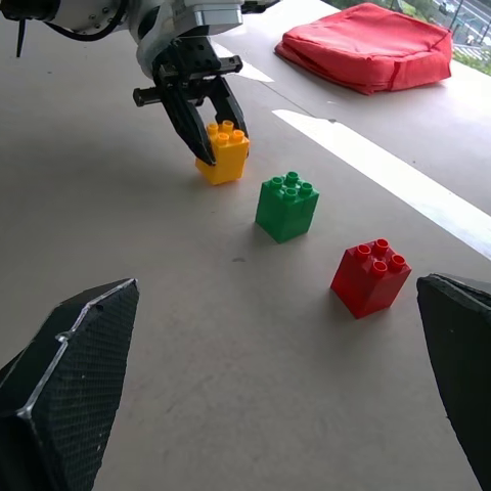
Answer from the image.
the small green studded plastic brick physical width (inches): 1.5
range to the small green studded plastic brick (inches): 10.7
